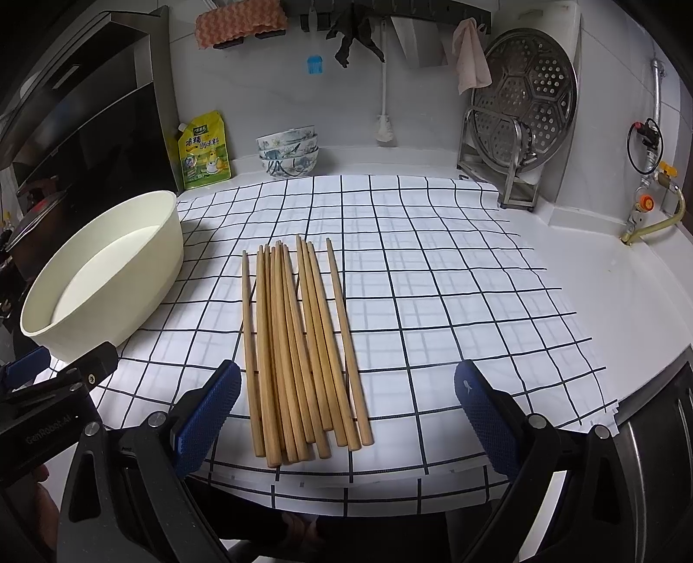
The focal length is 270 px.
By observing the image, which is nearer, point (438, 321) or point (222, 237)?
point (438, 321)

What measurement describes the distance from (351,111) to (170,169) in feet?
1.397

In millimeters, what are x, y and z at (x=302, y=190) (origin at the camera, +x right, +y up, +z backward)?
(-75, 175, -416)

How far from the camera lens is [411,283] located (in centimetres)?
26.6

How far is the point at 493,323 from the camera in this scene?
0.224 meters

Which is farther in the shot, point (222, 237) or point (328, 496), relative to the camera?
point (222, 237)

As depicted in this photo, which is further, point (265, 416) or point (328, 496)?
point (265, 416)

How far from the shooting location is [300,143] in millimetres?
410

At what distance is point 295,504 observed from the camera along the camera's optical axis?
129mm

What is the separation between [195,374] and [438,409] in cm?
19.3

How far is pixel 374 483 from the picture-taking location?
137mm

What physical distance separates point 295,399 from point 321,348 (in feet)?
0.158

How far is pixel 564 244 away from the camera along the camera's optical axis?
32.7 centimetres

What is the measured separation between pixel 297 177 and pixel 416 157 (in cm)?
28.7

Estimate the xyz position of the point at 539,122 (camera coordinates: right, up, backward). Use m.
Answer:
(0.305, 0.276, -0.273)

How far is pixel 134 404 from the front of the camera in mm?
161

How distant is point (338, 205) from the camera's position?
39.2 cm
